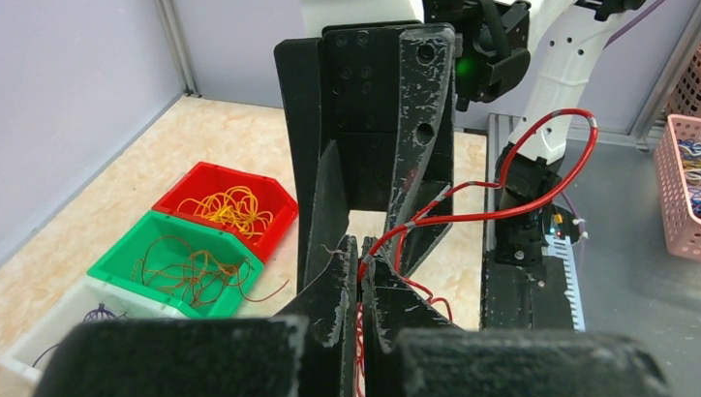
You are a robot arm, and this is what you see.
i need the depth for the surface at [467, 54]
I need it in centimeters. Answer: 28.9 cm
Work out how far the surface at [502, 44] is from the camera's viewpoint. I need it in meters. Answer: 0.289 m
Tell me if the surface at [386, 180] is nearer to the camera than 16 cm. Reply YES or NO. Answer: NO
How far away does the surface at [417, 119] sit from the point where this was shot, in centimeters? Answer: 17.5 cm
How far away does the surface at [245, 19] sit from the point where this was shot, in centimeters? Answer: 89.7 cm
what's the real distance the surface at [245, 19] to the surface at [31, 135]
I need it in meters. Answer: 0.459 m
